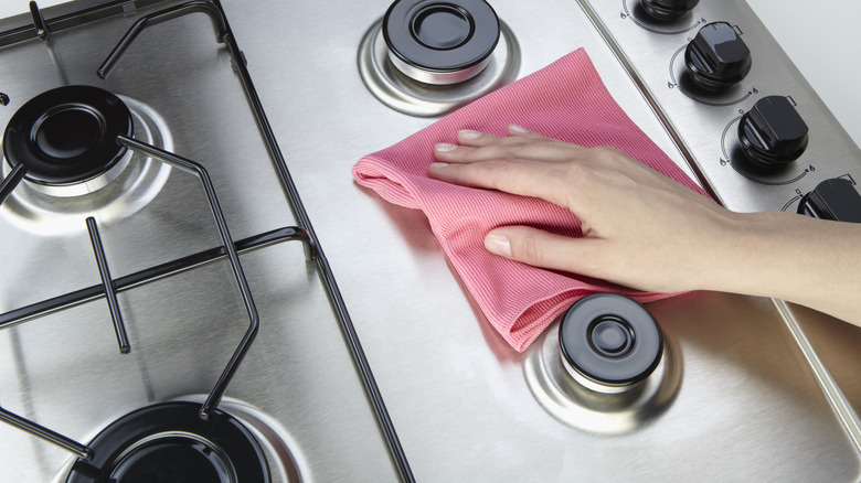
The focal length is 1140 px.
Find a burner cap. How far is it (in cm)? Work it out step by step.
Pixel: (609, 342)
Edge pixels: (562, 323), (658, 362)
Apparent span = √((658 - 562)² + (362 - 323)²) = 104 px
Real span ≈ 5.9 cm
Distance from the camera = focal length × real span / apparent span = 1140 × 5.9 / 104 = 64.7 cm
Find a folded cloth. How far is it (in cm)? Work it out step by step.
Pixel: (485, 211)
Edge pixels: (465, 283), (587, 55)
Apparent span = √((587 - 465)² + (283 - 55)²) = 259 px
Real span ≈ 15.7 cm
Distance from the camera = focal length × real span / apparent span = 1140 × 15.7 / 259 = 69.1 cm
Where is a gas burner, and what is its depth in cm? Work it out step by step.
Pixel: (604, 367)
Edge pixels: (523, 367), (680, 368)
Apparent span = √((680 - 523)² + (368 - 367)²) = 157 px
Real span ≈ 9.0 cm
Distance from the camera = focal length × real span / apparent span = 1140 × 9.0 / 157 = 65.4 cm
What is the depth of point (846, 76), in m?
0.81
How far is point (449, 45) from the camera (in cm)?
74.4
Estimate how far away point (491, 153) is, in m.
0.70
